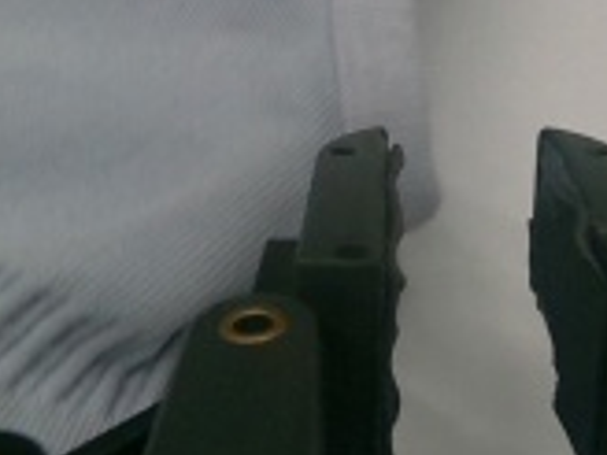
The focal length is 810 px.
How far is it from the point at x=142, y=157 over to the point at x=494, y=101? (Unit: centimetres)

9.0 centimetres

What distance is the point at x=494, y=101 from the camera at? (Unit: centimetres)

16.8 centimetres

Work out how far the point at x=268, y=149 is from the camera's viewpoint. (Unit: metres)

0.104 metres

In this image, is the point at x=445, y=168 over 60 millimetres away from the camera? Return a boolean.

True

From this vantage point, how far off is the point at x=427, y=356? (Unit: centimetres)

13.6 centimetres

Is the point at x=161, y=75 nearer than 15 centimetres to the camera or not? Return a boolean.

True

